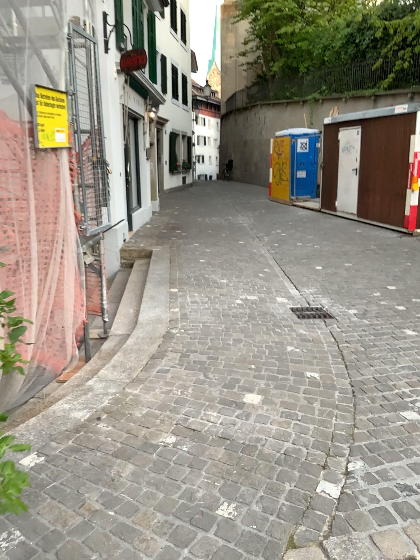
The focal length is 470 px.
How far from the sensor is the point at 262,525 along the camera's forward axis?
6.59 feet

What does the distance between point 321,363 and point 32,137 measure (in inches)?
106

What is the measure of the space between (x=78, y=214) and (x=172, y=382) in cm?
168

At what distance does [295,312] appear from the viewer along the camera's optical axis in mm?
4746

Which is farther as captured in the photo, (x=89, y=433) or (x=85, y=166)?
(x=85, y=166)

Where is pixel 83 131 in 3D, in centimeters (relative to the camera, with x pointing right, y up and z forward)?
(-110, 126, 402)

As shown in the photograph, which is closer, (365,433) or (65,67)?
(365,433)

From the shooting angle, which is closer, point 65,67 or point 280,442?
point 280,442

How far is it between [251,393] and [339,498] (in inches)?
39.7

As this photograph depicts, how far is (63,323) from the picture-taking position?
155 inches

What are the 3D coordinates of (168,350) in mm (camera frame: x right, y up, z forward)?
(-343, -579, 3783)

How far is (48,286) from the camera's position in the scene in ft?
12.1

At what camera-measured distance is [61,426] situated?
2680 mm

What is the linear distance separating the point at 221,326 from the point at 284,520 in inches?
93.6

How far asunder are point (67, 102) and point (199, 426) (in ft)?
8.52

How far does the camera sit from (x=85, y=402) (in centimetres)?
297

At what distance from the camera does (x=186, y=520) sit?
2016 mm

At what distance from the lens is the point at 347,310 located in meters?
4.81

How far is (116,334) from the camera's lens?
4387 millimetres

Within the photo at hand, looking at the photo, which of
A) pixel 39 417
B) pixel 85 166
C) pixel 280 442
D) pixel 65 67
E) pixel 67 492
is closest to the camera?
pixel 67 492

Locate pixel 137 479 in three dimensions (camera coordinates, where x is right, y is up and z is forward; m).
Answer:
(-0.36, -0.98, 2.28)

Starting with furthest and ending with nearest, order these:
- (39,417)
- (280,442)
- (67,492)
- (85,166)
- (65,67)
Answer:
(85,166) > (65,67) > (39,417) > (280,442) > (67,492)

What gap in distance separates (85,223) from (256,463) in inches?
102
